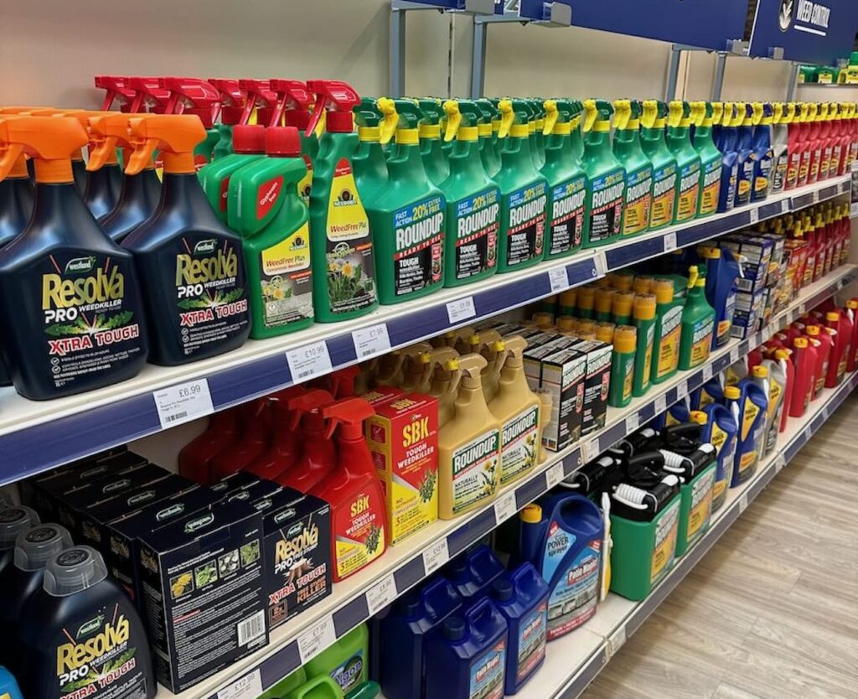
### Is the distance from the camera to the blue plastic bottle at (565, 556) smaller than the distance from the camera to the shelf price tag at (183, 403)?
no

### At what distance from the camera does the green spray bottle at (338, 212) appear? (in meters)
approximately 1.447 m

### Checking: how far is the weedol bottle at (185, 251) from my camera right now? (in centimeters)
approximately 126.7 cm

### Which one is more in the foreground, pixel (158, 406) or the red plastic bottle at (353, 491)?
pixel (158, 406)

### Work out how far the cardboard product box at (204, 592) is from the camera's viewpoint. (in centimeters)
approximately 136.4 cm

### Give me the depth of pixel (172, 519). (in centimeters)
approximately 138.3 cm

